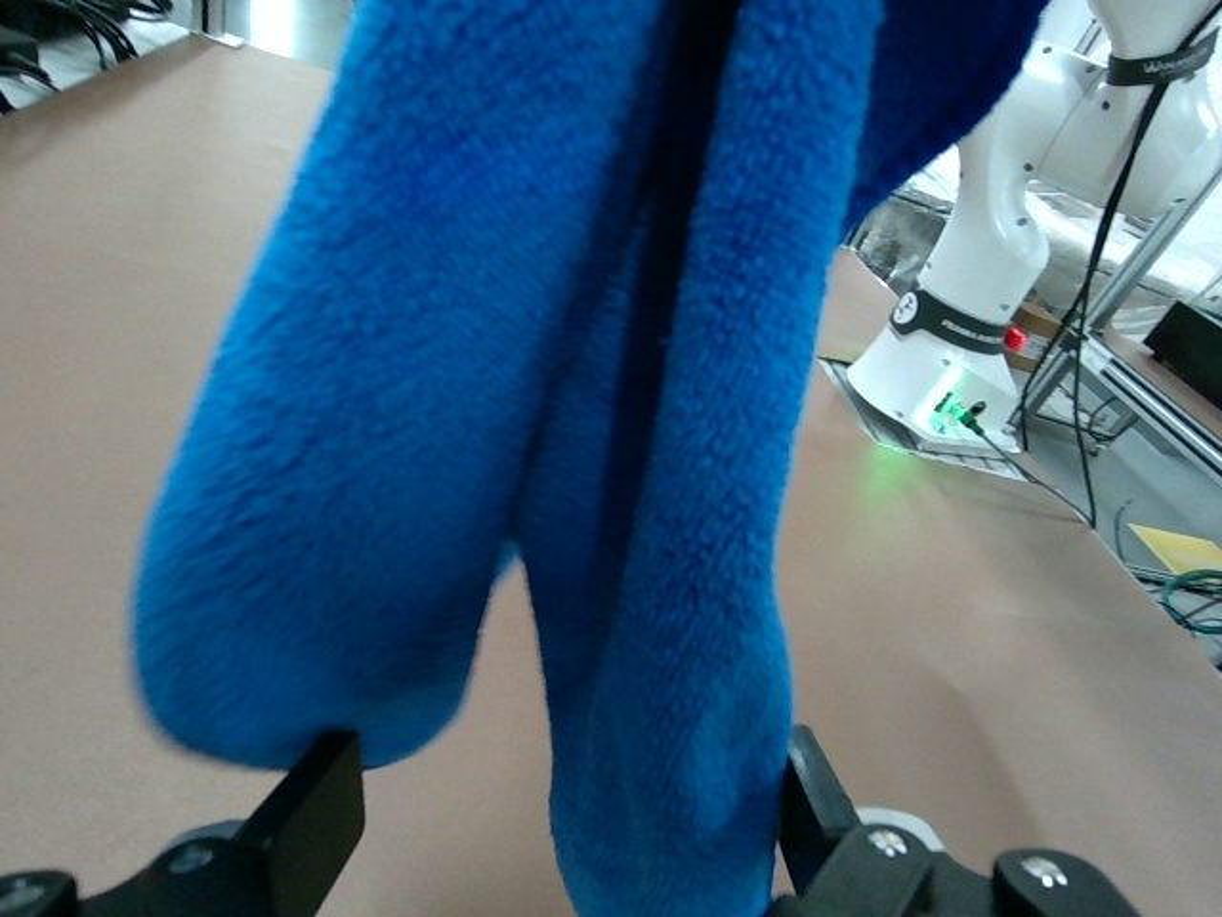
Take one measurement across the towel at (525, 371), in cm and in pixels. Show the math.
True size ≈ 7.7 cm
Endpoints: (247, 286), (789, 452)
Size in pixels = √((789 - 247)² + (452 - 286)²) = 567 px
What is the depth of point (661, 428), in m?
0.11
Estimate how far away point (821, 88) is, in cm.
9.2
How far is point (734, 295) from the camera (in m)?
0.10
